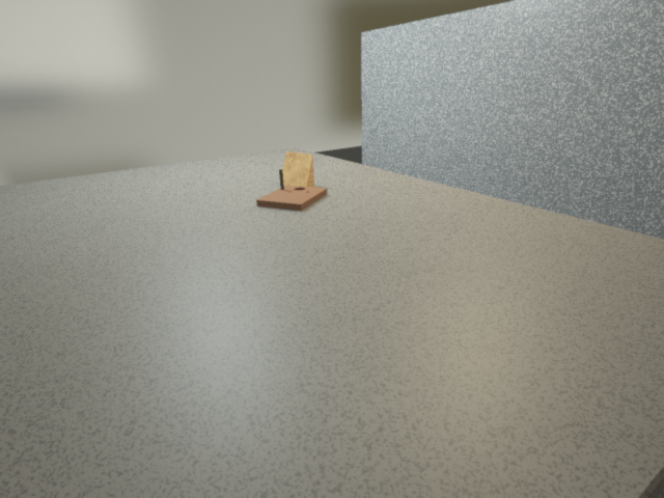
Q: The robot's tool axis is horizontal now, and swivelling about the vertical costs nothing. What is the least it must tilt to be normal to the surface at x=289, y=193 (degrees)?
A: 88
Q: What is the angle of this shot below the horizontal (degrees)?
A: 24
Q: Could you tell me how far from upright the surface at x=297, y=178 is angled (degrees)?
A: 21
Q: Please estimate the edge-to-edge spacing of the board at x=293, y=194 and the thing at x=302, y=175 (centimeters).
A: 2.0
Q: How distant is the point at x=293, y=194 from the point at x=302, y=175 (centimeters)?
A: 8.9
